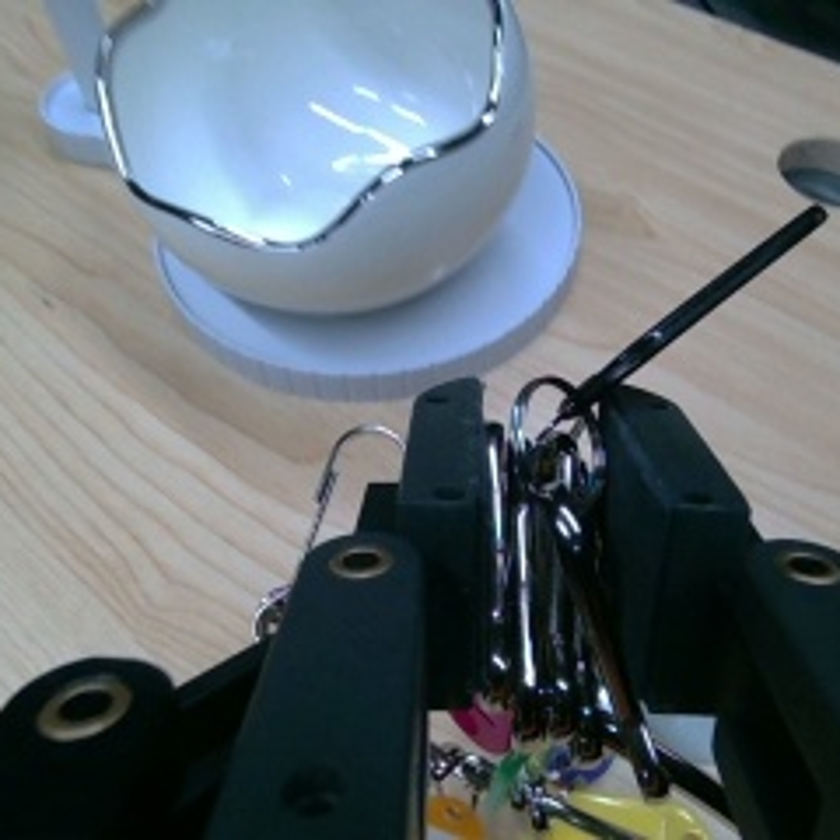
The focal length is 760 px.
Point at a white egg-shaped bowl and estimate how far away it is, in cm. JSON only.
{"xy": [239, 124], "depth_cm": 27.3}
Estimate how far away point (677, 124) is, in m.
0.363
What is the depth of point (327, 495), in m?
0.249
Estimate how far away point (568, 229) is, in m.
0.303
